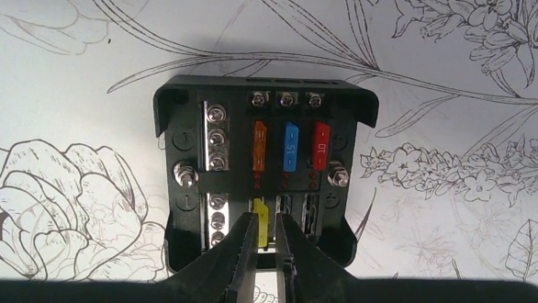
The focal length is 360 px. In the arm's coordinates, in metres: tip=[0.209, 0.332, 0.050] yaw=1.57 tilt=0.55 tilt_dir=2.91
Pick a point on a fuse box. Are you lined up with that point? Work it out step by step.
Fuse box: pixel (263, 176)
Where the gripper would land: (254, 206)
Offset right in the picture: about 0.004 m
Offset up in the picture: about 0.015 m
Picture right, in the arm's axes = (cos(yaw), sin(yaw)) = (cos(1.57), sin(1.57)) = (0.001, 1.000)
Picture up, in the arm's axes = (-sin(yaw), cos(yaw)) = (-1.000, 0.001)
Move = offset right * picture right + offset up * picture up = 0.004 * (0.001, 1.000) + 0.015 * (-1.000, 0.001) = (-0.015, 0.004) m
Goal = tip + move = (0.209, 0.332) + (-0.015, 0.004) = (0.194, 0.336) m
Length of the move = sqrt((-0.015)^2 + 0.004^2) = 0.016 m
Lined up (within 0.02 m)? 0.016 < 0.02, so yes
